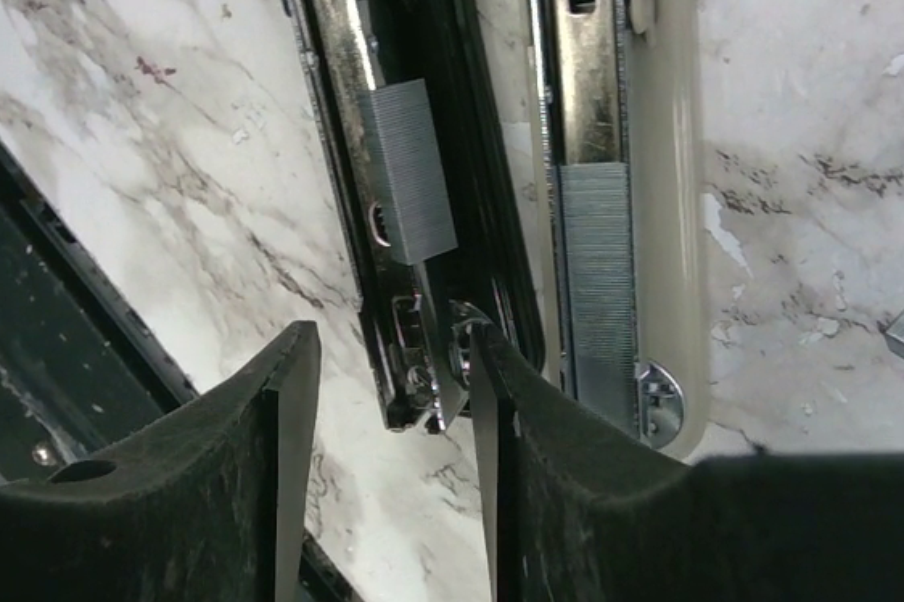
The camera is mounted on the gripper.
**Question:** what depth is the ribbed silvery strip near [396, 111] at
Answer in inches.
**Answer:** It's 5 inches away.

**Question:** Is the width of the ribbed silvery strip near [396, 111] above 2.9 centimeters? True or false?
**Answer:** false

